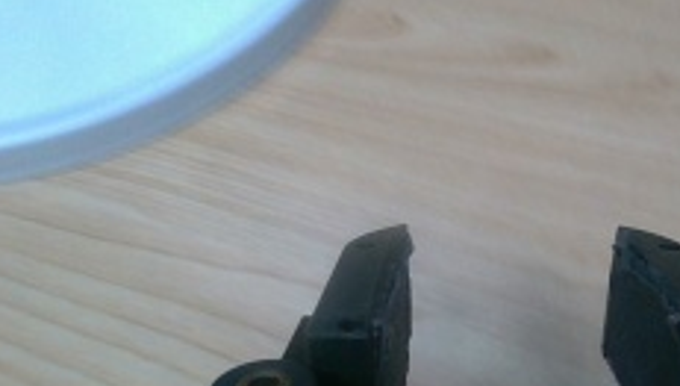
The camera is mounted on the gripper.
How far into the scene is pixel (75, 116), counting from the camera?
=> Close to 7.4 in.
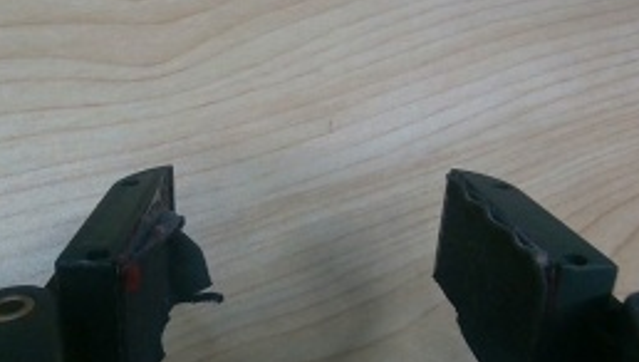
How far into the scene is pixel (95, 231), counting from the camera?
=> Close to 2.9 in.
